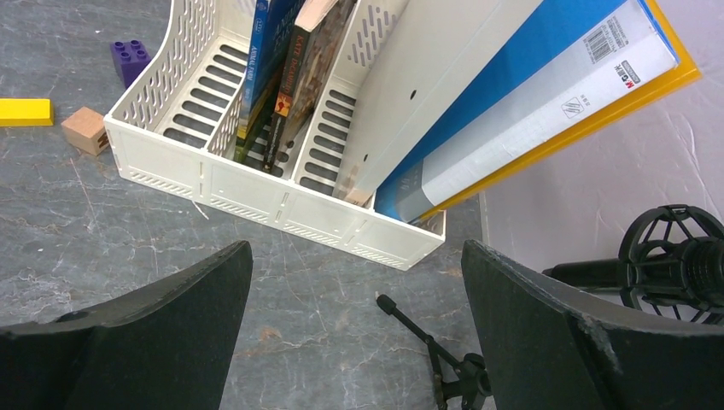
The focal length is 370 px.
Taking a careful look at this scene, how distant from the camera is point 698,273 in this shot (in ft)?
0.780

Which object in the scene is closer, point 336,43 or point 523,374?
point 523,374

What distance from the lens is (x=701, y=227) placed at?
271 millimetres

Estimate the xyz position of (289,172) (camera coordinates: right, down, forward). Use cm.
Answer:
(-8.5, -4.1, 44.6)

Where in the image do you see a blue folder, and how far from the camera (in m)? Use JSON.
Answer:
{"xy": [504, 102], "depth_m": 0.275}

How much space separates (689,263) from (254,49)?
34.4 centimetres

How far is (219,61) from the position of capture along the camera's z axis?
1.595 feet

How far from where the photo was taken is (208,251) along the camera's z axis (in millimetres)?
369

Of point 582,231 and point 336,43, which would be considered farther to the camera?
point 582,231

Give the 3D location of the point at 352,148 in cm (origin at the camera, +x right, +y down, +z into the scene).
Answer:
(-1.0, -6.9, 43.8)

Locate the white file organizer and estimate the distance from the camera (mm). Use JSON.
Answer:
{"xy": [256, 192], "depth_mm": 355}

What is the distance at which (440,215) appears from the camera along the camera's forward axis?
38.9 centimetres

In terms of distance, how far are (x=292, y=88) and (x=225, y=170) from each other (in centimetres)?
9.5

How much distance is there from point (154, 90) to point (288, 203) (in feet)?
0.591

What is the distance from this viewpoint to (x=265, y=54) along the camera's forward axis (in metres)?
0.296

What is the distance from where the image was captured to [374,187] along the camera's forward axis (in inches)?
13.51

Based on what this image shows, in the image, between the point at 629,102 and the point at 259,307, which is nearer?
the point at 629,102

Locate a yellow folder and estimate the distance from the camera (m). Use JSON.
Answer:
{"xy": [666, 81], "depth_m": 0.204}

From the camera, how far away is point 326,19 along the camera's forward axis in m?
0.290

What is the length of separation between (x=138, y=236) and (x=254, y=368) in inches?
6.59
